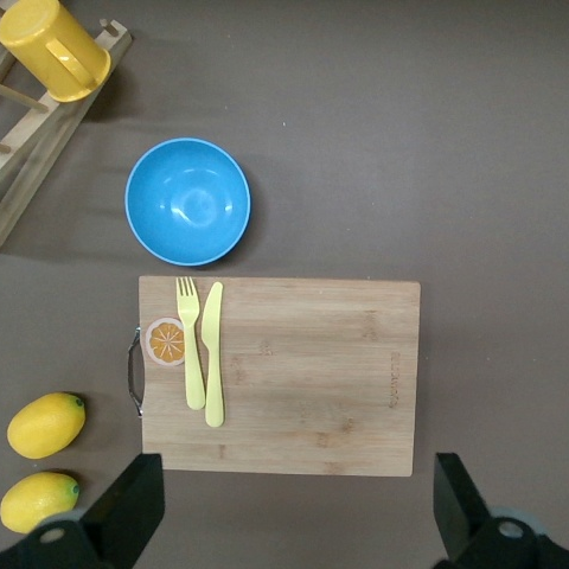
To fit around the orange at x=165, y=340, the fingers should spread 0.045 metres.
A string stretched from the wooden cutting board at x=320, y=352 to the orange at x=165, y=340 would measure 0.184 metres.
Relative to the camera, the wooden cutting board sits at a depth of 0.545 metres.
